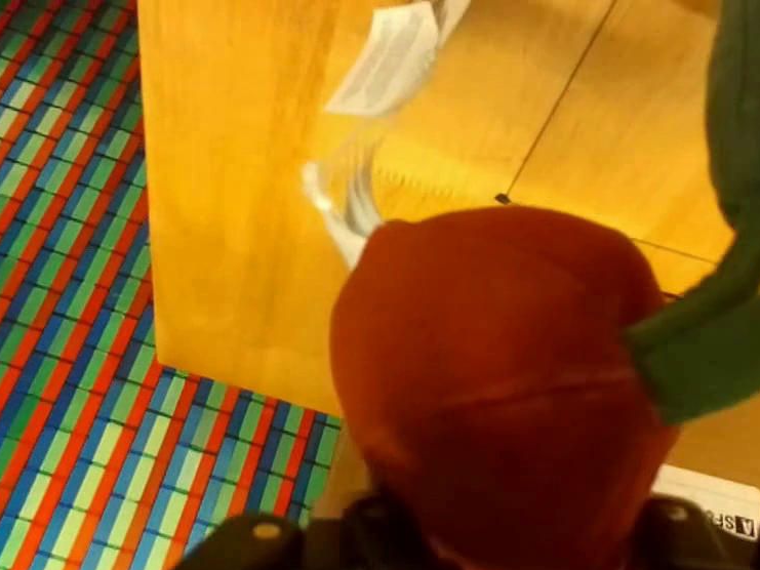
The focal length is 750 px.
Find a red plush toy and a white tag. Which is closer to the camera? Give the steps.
Red plush toy: pixel (510, 434), depth ~ 12.4 cm
White tag: pixel (387, 75), depth ~ 24.4 cm
Comparison: 12.4 < 24.4
Closer: red plush toy
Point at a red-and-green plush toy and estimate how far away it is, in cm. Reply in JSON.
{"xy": [524, 377], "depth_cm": 12.4}
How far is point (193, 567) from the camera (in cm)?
11.8
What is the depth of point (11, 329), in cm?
77.0
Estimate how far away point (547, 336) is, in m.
0.124
